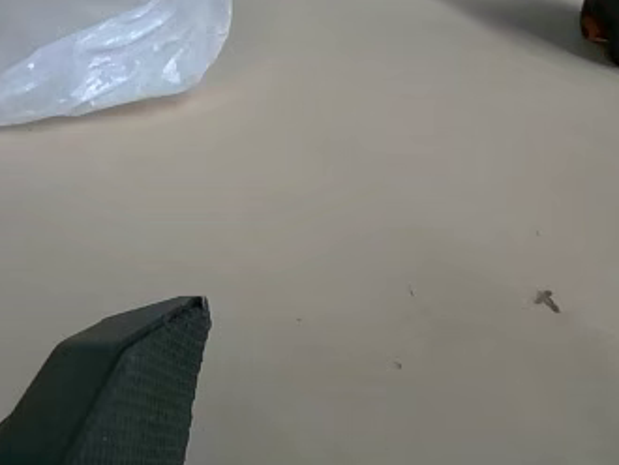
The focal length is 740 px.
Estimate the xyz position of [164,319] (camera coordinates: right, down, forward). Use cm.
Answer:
(-1.7, 1.1, 9.1)

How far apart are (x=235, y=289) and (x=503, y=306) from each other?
0.070 meters

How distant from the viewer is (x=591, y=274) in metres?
0.207

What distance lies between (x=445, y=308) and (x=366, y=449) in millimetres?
52

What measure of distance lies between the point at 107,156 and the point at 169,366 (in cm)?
14.7

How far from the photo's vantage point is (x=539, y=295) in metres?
0.198

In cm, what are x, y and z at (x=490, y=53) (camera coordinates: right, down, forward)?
(7.7, -7.6, 31.2)

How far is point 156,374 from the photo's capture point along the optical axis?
85 mm

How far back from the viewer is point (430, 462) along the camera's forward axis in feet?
0.496

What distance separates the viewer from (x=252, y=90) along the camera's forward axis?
10.34 inches

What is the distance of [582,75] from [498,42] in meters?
0.040

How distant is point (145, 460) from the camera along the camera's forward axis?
7.9cm

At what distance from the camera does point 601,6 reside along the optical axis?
315 mm

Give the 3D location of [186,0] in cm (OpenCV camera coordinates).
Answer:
(-4.0, -7.6, 25.3)

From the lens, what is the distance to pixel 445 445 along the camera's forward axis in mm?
155

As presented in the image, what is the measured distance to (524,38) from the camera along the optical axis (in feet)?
1.076

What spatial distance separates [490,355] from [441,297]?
22 mm

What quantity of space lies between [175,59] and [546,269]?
138mm
